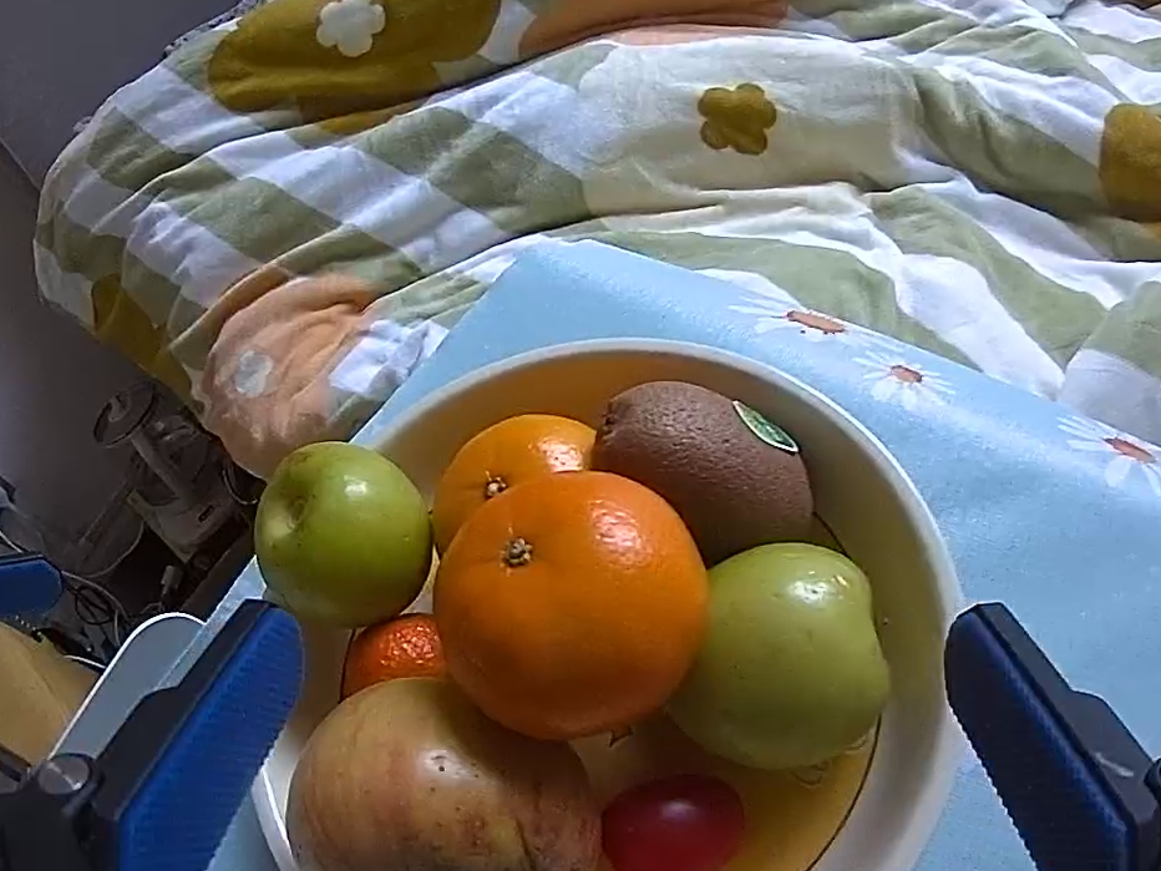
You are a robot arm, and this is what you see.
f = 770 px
1. If you measured from the camera, would the orange at x=569, y=587 or the apple at x=341, y=525 be closer?
the orange
2. Quick check: width of the orange at x=569, y=587 in m? A rough figure will do.
0.05m
